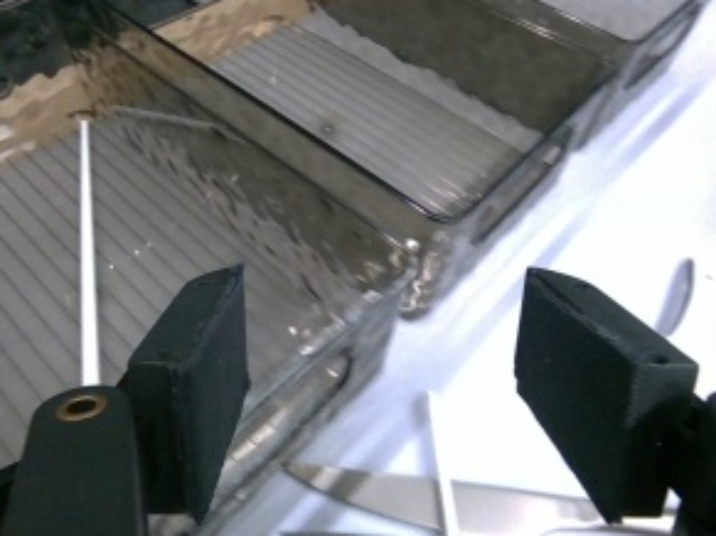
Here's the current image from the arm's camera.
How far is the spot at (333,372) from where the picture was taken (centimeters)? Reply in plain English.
The z-distance from the camera to the spot at (333,372) is 19.0 centimeters.
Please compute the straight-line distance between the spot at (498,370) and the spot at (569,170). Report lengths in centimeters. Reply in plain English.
The spot at (498,370) and the spot at (569,170) are 15.3 centimeters apart.
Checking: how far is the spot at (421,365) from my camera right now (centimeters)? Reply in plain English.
The spot at (421,365) sits 25.3 centimeters from the camera.
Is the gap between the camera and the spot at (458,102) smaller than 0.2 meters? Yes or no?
No
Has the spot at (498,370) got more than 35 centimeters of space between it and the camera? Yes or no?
No
